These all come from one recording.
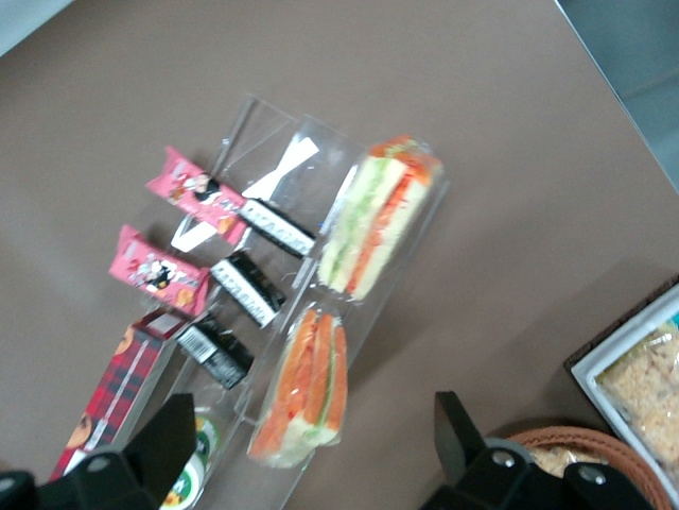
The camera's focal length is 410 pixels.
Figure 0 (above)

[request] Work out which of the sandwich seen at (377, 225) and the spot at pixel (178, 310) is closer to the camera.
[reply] The sandwich seen at (377, 225).
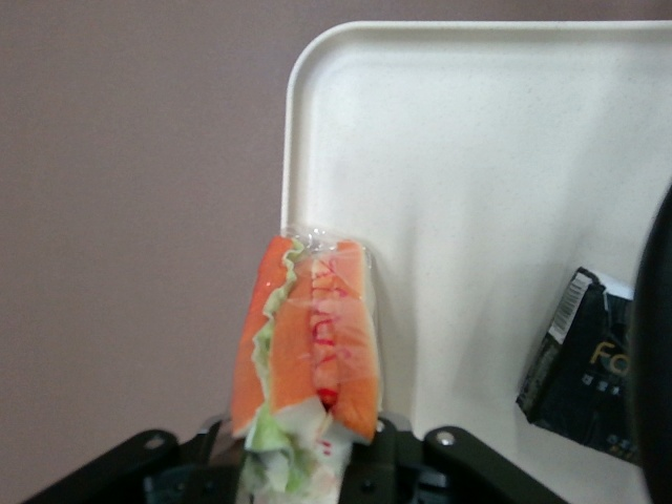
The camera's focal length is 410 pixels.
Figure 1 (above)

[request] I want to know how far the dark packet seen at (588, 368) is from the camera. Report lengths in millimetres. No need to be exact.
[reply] About 170 mm.
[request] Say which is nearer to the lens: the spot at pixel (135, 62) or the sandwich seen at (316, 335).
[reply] The sandwich seen at (316, 335).
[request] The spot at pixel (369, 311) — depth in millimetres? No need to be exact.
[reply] About 152 mm.
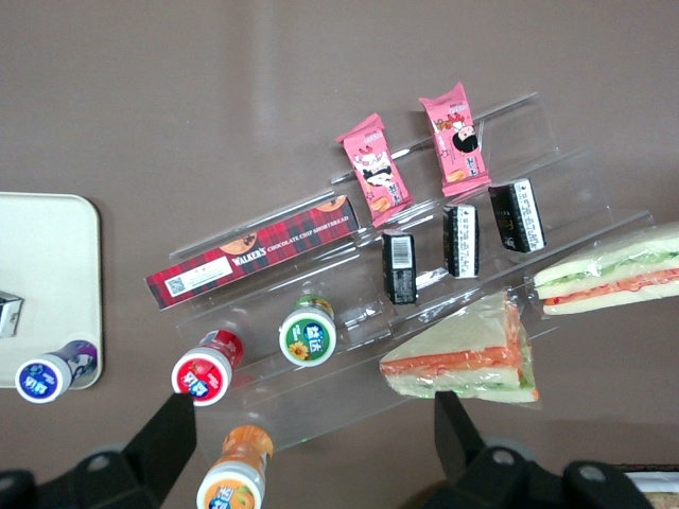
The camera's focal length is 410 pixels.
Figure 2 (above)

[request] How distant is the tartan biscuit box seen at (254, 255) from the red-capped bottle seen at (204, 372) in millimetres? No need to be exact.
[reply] About 130 mm.
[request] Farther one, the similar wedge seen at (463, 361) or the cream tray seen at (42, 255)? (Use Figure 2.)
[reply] The cream tray.
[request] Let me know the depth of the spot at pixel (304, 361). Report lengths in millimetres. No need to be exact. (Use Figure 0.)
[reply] About 321 mm.
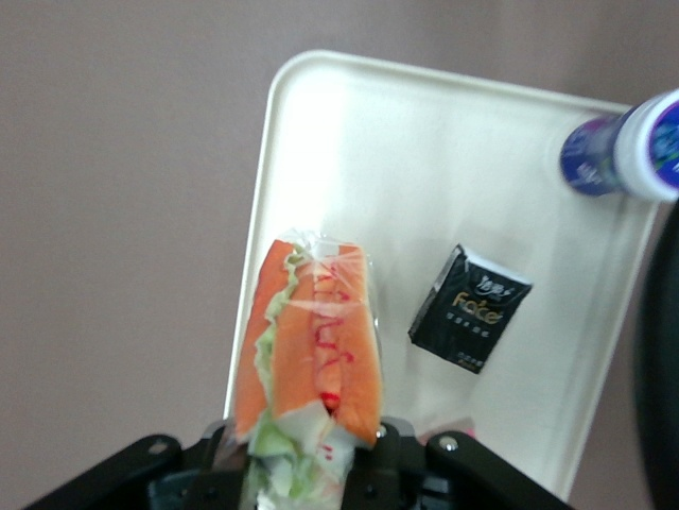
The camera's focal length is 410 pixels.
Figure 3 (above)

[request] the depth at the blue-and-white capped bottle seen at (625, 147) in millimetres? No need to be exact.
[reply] About 203 mm.
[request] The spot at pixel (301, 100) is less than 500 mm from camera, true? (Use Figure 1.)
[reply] Yes.
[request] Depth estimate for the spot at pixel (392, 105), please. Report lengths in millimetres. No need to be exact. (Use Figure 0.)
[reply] About 512 mm.
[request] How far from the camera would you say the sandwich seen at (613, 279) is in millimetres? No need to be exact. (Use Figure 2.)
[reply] About 360 mm.
